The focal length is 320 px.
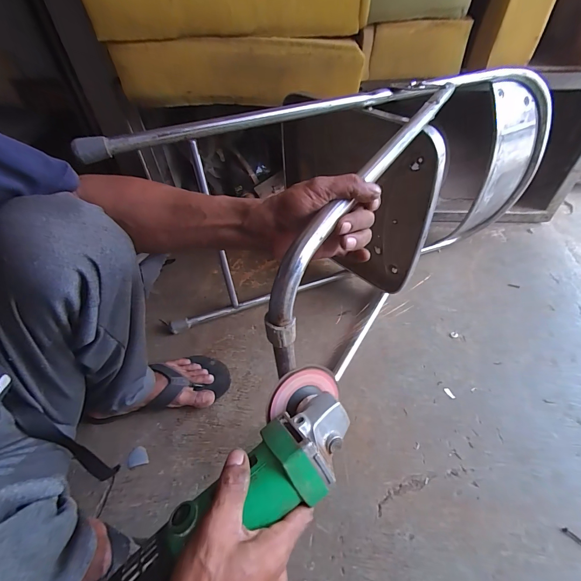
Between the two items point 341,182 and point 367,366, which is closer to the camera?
point 341,182

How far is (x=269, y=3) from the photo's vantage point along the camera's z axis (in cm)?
59.4

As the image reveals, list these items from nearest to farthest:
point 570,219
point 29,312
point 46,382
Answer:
1. point 29,312
2. point 46,382
3. point 570,219

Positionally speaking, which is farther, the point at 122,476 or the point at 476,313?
the point at 476,313

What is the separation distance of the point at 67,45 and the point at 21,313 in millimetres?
876

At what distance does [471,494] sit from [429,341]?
11.48 inches

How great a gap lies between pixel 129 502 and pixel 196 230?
47.4 centimetres

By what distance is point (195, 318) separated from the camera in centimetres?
73.7

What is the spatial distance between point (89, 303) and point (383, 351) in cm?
57.1

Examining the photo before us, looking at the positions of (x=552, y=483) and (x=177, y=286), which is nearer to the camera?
(x=552, y=483)

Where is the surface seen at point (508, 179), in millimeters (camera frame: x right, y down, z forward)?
(500, -254, 728)

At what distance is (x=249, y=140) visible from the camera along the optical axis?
3.238ft

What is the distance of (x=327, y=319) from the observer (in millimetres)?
750

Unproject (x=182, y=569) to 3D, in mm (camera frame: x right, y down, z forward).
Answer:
(-77, 199, 226)

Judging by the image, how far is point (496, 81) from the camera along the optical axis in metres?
0.608

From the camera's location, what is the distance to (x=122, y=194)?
0.356 m

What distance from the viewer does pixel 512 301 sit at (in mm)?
778

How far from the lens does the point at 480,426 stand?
0.584 metres

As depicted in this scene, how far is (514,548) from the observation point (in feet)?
1.526

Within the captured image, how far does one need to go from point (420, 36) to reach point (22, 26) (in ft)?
3.194

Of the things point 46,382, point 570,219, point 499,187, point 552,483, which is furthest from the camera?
point 570,219

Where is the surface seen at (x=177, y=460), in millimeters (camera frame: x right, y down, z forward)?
(-199, 297, 557)

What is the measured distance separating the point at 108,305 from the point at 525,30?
2.872 feet
